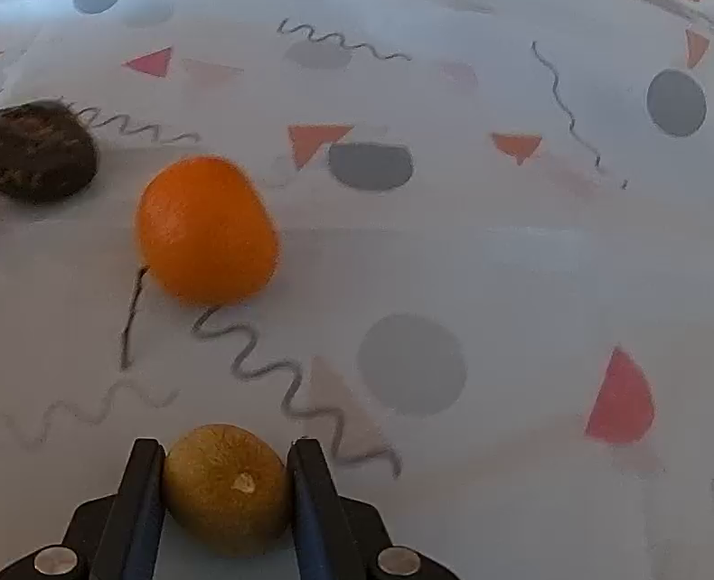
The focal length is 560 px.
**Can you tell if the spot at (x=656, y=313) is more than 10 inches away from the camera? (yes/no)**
no

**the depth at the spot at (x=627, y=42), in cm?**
27.9 centimeters

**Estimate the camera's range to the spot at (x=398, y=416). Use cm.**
13.9 centimeters

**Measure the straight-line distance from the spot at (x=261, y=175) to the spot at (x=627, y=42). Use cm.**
24.3 centimeters

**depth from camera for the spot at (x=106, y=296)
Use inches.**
5.8 inches

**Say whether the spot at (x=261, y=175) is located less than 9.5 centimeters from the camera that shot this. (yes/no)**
no

